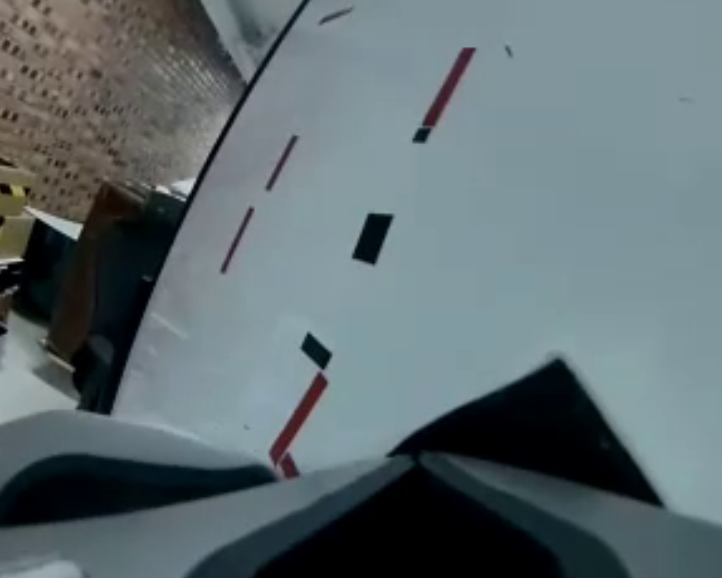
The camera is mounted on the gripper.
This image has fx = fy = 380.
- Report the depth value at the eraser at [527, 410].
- around 12.3 cm
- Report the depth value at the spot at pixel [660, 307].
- around 9.7 cm
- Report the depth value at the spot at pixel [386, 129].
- around 22.8 cm
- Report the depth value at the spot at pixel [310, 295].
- around 23.2 cm
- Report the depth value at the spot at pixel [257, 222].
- around 31.9 cm
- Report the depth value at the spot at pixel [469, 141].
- around 17.5 cm
